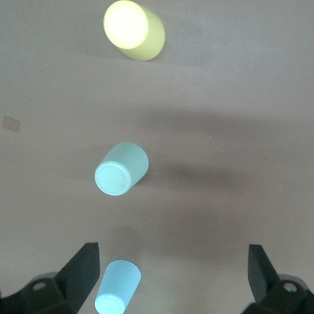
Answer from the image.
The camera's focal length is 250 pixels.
After a 60 centimeters push forward along its pointing axis, is the end effector still shy of the blue cup seen at (118, 288)?
Answer:
No
How far do the fingertips need to slide left or right to match up with the mint cup seen at (120, 169)? [cm]
Answer:
Left 9.4 centimeters
What 3D move, in the hand's own frame, puts the fingertips on the yellow cup seen at (133, 29)? [cm]
Answer:
Left 6.2 centimeters, up 20.2 centimeters, forward 17.6 centimeters
Quick check: fingertips to the mint cup seen at (120, 169), along the approach axis, how far? [cm]
Answer:
21.2 centimeters
how do i move the hand so it points straight at the blue cup seen at (118, 288), left/right and up/down
[cm]
Answer:
Left 12.7 centimeters, down 21.7 centimeters
